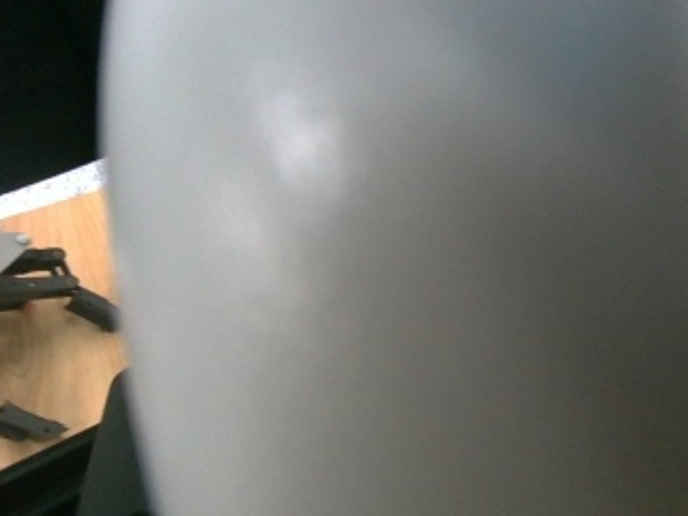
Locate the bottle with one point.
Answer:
[439, 259]

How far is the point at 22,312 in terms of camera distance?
390 mm

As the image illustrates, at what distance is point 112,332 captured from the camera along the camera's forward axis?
374 mm

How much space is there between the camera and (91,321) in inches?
14.38

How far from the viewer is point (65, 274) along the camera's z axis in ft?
1.166

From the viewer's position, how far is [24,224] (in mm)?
458

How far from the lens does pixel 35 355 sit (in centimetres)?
36.3

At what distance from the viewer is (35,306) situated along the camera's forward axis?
0.394 metres
